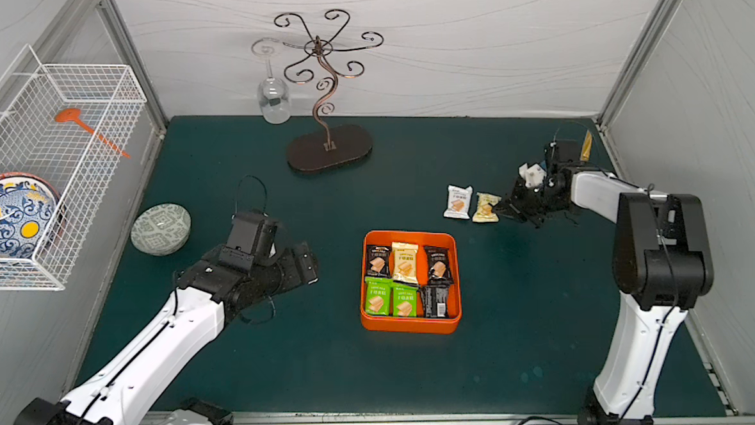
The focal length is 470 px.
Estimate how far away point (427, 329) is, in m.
0.882
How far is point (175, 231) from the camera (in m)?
1.006
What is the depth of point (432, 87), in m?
1.189
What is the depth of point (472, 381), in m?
0.825
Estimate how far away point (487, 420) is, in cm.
80.6
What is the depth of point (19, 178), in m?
0.613
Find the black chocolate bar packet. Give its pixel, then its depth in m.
(435, 291), 0.899 m
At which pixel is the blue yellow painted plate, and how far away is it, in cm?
(11, 215), 63.3 cm
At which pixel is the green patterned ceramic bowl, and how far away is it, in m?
(158, 230), 1.001 m
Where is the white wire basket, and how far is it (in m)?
(16, 195), 0.628 m
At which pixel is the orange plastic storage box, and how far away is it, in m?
(403, 324), 0.874 m
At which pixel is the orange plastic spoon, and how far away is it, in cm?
(68, 114), 78.8 cm
